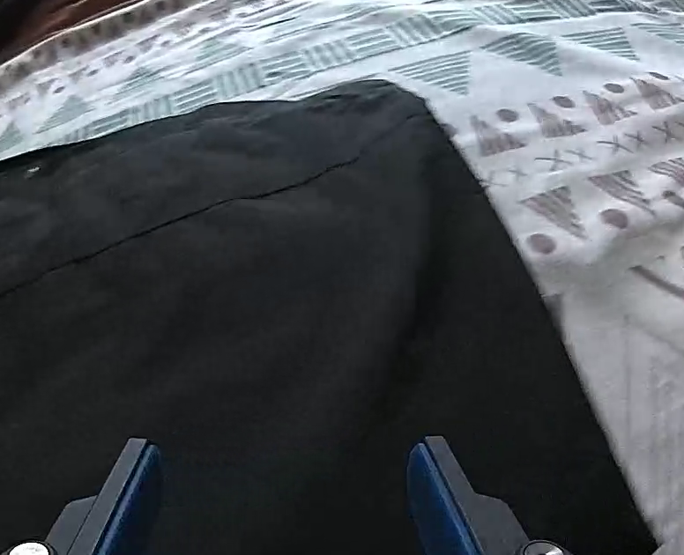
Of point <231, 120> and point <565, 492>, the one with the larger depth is point <231, 120>.
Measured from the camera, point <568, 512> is 16.3 centimetres away.
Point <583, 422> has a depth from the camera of 18.3 centimetres.
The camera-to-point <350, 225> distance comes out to 26.4 centimetres.
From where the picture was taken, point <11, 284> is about 28.4 centimetres away.
